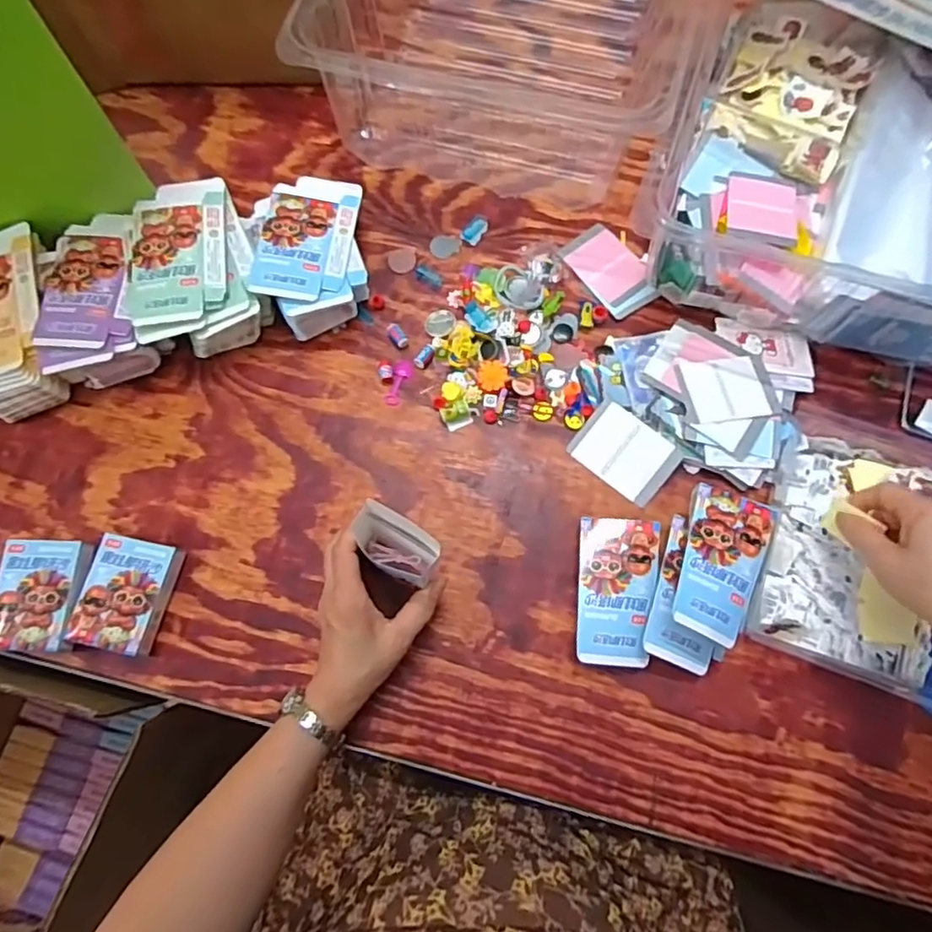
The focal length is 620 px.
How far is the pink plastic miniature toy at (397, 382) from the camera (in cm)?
59.7
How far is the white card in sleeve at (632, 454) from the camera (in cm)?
57.0
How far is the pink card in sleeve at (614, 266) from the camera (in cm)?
63.2
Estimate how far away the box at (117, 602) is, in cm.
52.9
